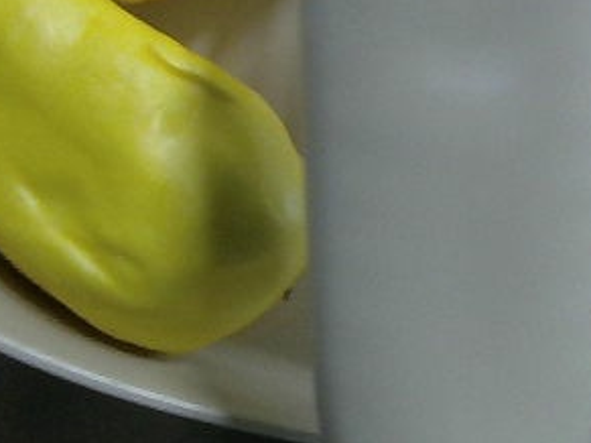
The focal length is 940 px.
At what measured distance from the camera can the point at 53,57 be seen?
183mm

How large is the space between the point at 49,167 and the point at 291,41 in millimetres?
75

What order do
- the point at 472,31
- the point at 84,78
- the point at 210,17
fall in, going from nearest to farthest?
1. the point at 472,31
2. the point at 84,78
3. the point at 210,17

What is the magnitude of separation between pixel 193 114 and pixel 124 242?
0.091 ft

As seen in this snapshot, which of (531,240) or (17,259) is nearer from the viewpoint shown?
(531,240)

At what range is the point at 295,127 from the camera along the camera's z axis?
0.762 feet

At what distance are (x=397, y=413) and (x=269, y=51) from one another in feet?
0.450

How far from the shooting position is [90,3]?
0.189 m

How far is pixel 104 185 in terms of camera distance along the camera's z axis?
0.594 feet

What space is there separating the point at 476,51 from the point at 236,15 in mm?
137

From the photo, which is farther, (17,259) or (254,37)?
(254,37)

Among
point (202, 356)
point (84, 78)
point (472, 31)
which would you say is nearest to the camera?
point (472, 31)

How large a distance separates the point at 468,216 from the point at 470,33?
0.83 inches

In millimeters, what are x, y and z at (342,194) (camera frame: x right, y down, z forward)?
(6, -3, 113)

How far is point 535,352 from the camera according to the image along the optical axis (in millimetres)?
113

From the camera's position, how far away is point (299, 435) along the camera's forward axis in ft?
0.622

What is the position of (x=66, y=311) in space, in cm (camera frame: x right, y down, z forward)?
(-4.9, 1.9, 20.6)

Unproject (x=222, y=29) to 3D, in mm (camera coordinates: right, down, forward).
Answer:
(-18, -47, 235)

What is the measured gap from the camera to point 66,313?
0.672 ft

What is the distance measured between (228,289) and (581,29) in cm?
10.0

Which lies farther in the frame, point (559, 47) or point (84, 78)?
point (84, 78)

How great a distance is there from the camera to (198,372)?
0.203m

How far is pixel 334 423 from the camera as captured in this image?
0.119 metres
